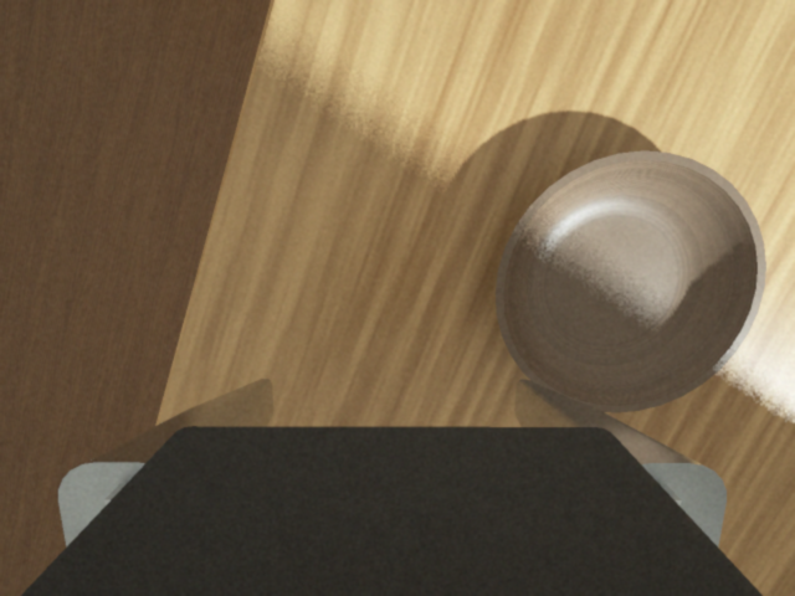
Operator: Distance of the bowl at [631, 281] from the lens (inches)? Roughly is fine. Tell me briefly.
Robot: Somewhere near 7 in.
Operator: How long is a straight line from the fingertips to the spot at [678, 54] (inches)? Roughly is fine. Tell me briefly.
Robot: That's about 6 in.
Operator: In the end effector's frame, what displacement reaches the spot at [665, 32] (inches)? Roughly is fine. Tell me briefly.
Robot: That's 4 in right, 5 in up and 1 in forward.
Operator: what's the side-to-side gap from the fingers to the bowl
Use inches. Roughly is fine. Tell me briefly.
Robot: Approximately 4 in right.
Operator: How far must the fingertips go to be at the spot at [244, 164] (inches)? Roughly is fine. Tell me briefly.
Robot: The fingertips are 4 in from the spot at [244, 164].
